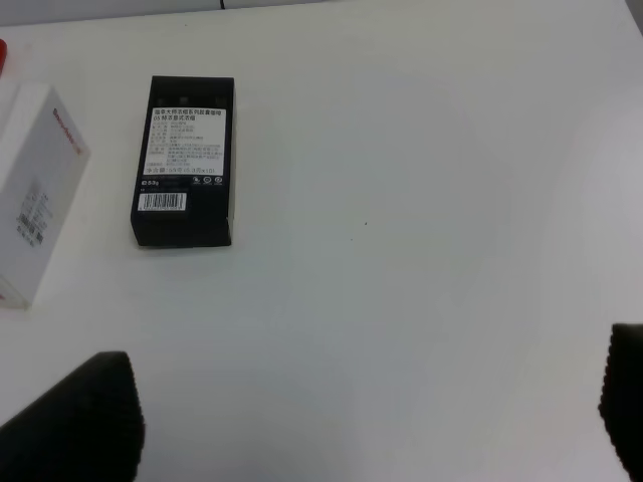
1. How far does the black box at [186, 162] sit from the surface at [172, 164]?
10 mm
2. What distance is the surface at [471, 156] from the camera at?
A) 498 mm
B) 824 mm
A
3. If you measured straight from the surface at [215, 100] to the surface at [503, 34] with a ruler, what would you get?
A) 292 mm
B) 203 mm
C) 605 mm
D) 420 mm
A
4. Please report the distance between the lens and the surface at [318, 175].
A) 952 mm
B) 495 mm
B
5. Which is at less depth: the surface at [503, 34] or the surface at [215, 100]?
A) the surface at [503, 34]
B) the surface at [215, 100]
B
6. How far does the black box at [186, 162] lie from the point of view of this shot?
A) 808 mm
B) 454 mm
B
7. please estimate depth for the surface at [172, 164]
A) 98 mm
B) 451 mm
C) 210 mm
B
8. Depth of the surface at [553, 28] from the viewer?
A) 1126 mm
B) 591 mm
B
